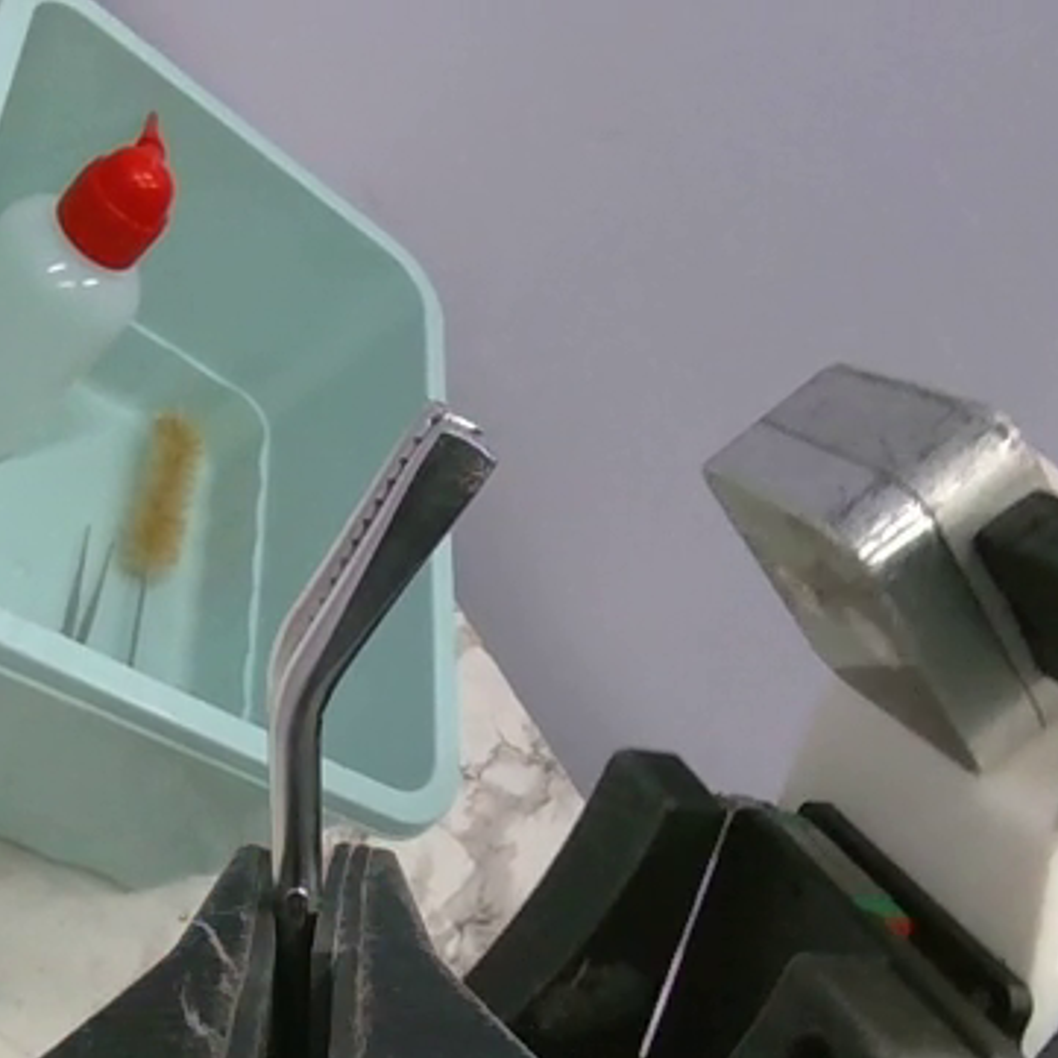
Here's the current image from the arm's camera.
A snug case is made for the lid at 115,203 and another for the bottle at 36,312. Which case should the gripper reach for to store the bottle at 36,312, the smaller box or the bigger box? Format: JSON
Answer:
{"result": "the bigger box"}
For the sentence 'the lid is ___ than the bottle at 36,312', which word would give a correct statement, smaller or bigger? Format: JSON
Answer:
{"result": "smaller"}
